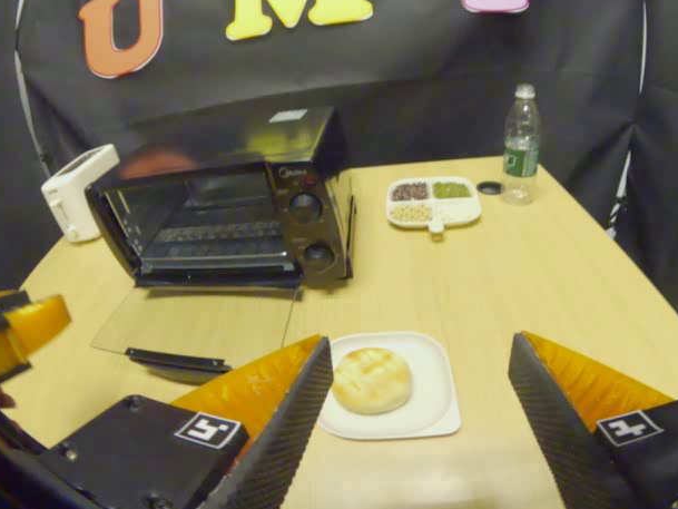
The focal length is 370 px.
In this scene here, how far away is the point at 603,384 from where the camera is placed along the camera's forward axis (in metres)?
0.087

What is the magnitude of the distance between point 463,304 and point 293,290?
0.219m

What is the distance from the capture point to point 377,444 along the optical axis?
0.934 ft

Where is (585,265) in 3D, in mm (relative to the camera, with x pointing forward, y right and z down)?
(390, 321, 28)

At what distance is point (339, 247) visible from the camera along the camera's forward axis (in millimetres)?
439

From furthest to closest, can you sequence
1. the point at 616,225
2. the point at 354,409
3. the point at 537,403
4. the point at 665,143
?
the point at 616,225 → the point at 665,143 → the point at 354,409 → the point at 537,403

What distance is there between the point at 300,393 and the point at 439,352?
0.267m

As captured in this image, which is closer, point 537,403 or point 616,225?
point 537,403

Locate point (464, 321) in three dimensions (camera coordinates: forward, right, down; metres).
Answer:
(0.383, 0.139, 0.090)

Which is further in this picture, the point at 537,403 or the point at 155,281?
the point at 155,281

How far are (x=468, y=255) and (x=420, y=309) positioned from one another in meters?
0.121

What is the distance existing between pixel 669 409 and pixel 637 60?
1046mm

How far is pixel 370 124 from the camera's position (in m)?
0.789

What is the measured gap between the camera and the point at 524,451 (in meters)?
0.238

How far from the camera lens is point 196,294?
51.5 cm

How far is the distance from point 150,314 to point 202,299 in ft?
0.322

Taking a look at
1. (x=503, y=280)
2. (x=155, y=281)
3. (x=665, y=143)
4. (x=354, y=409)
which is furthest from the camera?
(x=665, y=143)

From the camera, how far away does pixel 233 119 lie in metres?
0.807

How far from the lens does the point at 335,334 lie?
0.410 meters

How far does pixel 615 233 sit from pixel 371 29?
1035 mm

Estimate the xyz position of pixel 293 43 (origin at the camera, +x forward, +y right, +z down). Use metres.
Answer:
(0.689, -0.135, -0.539)

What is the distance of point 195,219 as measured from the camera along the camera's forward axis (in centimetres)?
59.4
